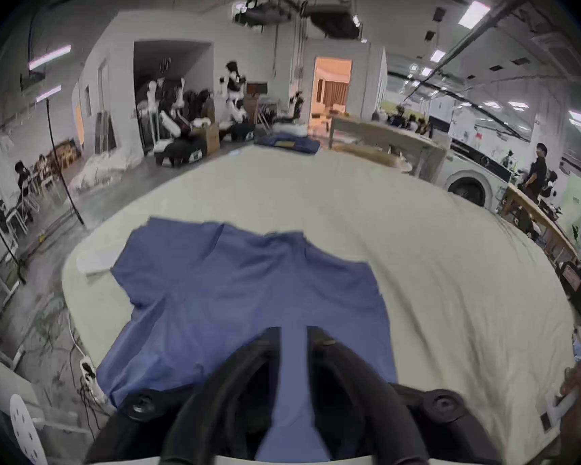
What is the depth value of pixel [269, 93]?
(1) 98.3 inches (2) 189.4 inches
(2) 189.4 inches
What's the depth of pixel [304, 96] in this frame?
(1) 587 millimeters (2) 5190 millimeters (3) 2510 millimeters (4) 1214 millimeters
(2) 5190 millimeters
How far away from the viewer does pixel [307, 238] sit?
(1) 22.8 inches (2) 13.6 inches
(2) 13.6 inches
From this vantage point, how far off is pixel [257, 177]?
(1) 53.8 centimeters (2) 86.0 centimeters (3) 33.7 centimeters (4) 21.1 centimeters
(1) 53.8 centimeters
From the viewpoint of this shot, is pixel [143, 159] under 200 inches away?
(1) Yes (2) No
(1) Yes
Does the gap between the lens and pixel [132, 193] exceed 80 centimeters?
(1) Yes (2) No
(1) Yes
